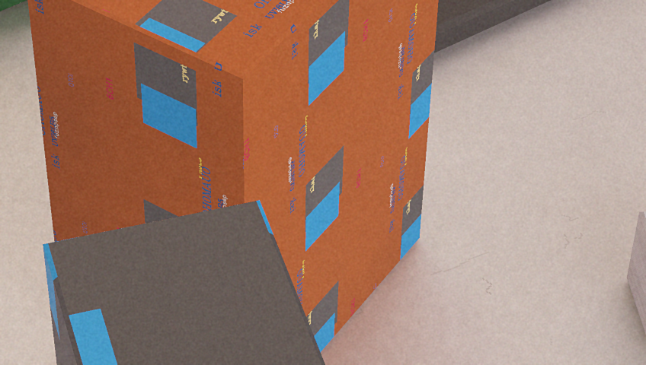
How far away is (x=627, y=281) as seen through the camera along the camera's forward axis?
0.606m

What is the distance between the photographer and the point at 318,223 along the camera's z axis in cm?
54.1

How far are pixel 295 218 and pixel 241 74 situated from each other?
2.80 inches

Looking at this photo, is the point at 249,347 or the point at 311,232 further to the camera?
the point at 311,232

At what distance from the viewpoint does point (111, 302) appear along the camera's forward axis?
320 millimetres

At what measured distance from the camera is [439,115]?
25.89 inches

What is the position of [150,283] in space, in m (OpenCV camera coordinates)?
(-0.028, 0.016, 0.323)

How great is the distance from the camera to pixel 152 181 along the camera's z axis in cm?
51.0

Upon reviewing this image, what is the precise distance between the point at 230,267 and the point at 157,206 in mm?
192

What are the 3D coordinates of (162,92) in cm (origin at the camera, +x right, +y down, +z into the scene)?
(-3.9, -2.2, 48.5)

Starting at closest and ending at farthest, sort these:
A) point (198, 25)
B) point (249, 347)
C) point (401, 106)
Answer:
point (249, 347) → point (198, 25) → point (401, 106)

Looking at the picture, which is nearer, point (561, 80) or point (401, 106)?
point (401, 106)

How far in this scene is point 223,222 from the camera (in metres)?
0.333

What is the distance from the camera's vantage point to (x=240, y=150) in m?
0.481

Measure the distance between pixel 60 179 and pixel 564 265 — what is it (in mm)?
167

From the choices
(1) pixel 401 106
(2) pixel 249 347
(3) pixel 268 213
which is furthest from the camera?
(1) pixel 401 106

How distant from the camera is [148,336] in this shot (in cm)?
31.5

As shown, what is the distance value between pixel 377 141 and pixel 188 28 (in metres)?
0.095

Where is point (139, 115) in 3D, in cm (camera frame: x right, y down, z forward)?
(-4.6, -1.7, 49.6)

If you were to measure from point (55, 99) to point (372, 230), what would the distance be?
0.112 metres

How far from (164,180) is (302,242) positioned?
0.048 m

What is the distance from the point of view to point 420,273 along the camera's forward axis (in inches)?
23.90

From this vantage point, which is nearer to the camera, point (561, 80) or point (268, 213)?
point (268, 213)
